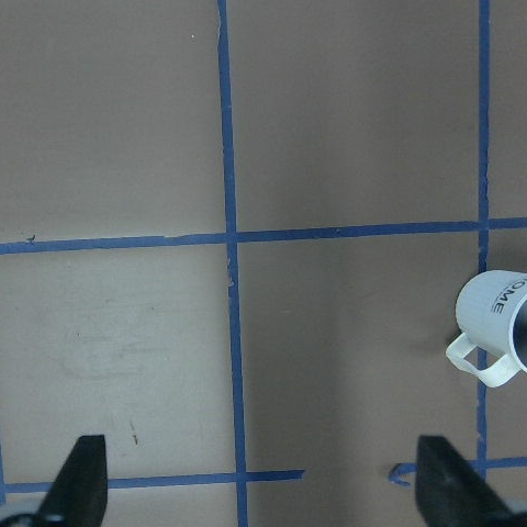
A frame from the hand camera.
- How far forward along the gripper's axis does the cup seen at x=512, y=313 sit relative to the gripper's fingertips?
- The cup seen at x=512, y=313 is 23.9 cm ahead.
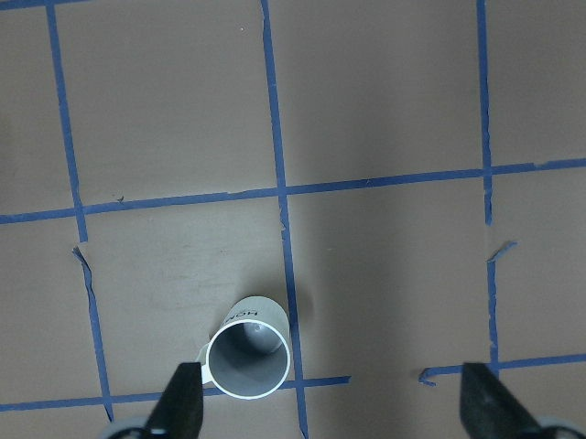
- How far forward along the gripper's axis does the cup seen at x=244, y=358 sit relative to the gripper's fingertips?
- The cup seen at x=244, y=358 is 32.6 cm ahead.
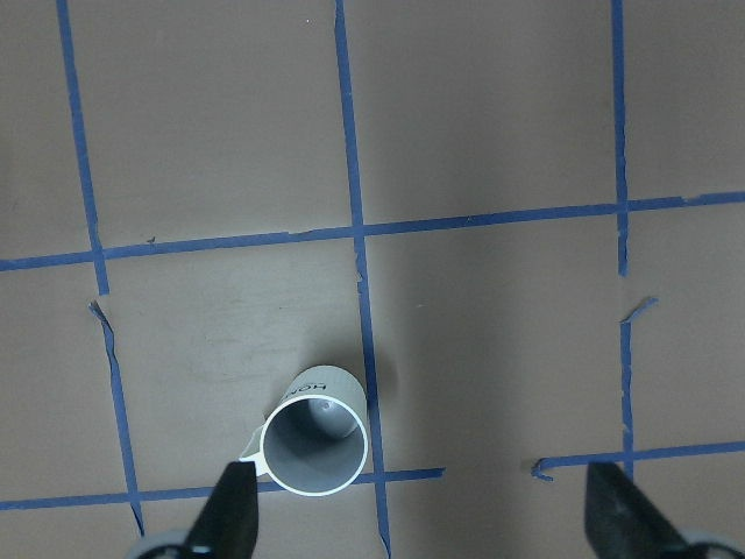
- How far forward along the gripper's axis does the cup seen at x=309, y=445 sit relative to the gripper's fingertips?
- The cup seen at x=309, y=445 is 32.5 cm ahead.
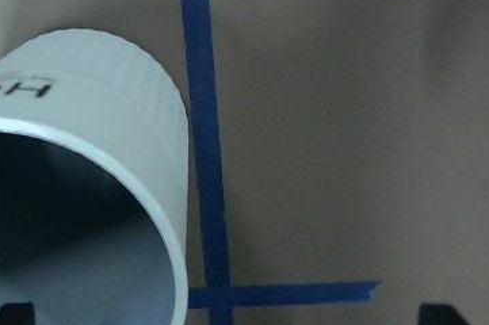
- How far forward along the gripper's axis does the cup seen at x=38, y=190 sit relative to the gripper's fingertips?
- The cup seen at x=38, y=190 is 8.3 cm ahead.
